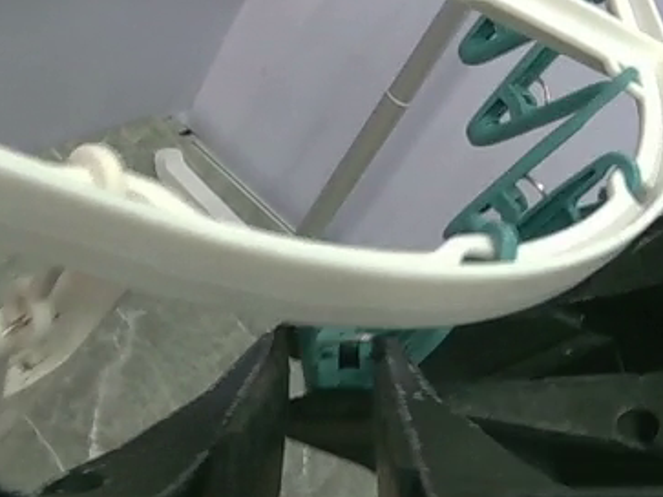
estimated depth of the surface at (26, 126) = 67.4 centimeters
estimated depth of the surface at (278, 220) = 84.5 centimeters
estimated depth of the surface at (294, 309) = 11.1 centimeters
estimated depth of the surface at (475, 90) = 74.0 centimeters
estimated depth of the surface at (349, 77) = 80.0 centimeters
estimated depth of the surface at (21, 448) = 50.0 centimeters
